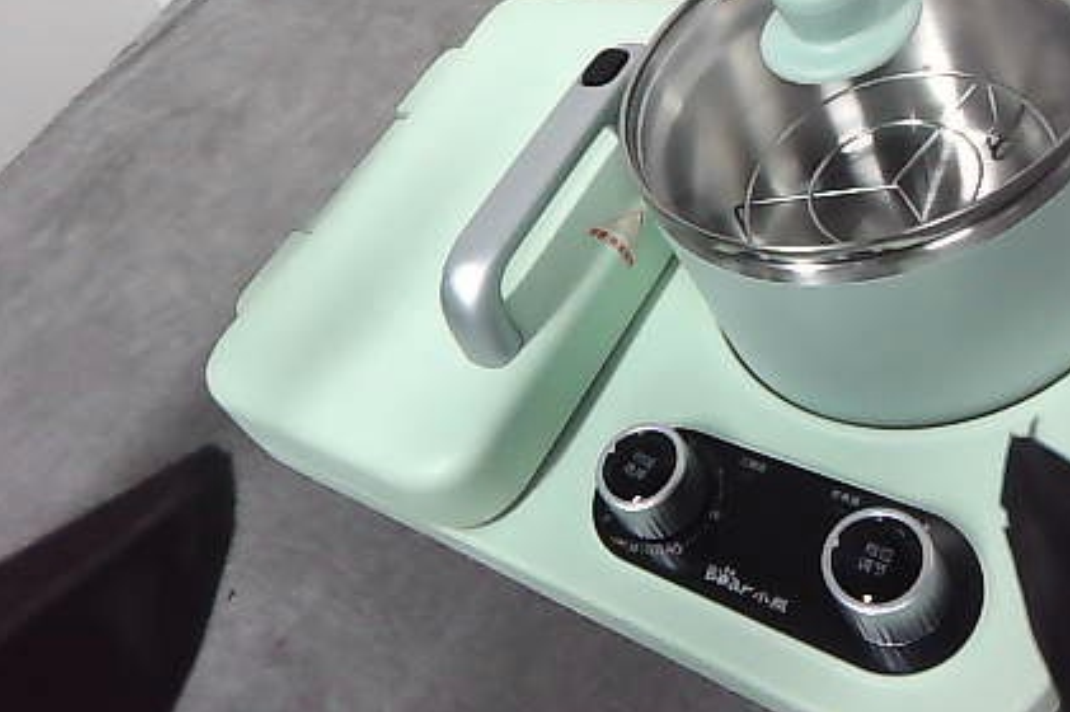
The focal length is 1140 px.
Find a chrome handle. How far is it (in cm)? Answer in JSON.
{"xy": [486, 334], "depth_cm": 40.3}
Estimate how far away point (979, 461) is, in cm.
35.1
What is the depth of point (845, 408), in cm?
37.1
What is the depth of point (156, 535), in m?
0.104
